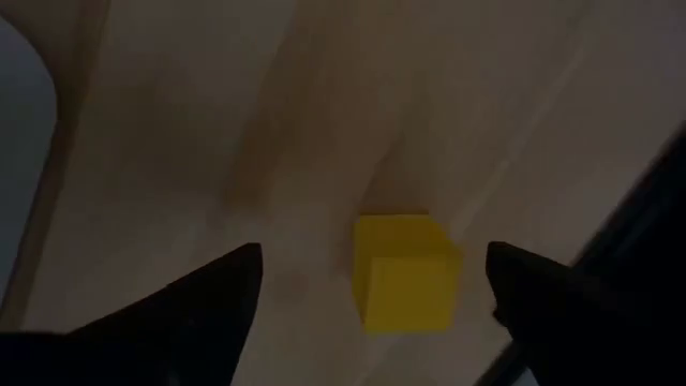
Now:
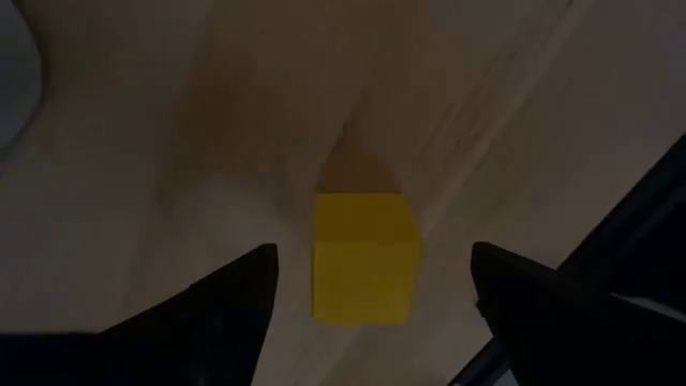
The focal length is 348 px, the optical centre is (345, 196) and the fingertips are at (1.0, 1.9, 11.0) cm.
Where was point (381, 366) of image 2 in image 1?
[410, 375]
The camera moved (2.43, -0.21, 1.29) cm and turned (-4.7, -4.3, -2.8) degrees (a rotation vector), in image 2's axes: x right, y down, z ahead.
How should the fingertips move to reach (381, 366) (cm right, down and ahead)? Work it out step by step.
Same point in image 1: (410, 375)
Lens distortion: small
With the camera's turn undone = (410, 375) rotated by (4.7, 4.3, 2.8) degrees = (426, 346)
Shift in x = 426 − 381 = 45 px
Pixels from centre = 426 − 345 = 81 px
Depth = (focal length × move right − pixels from centre × move ahead) ÷ shift = (348 × 2.43 − 81 × 1.29) ÷ 45 = (845.64 − 104.49) ÷ 45 = 741.15 ÷ 45 = 16.5 cm
Right of the camera = (x − centre x) × depth ÷ focal length = (381 − 345) × 16.5 ÷ 348 = 1.7 cm
Down from the camera = (y − centre y) × depth ÷ focal length = (366 − 196) × 16.5 ÷ 348 = 8.1 cm
Offset = (right, down, depth) − fingertips = (1.7, 8.1, 16.5) − (1.0, 1.9, 11.0) = (0.7, 6.2, 5.5) cm
Between the fingers? no
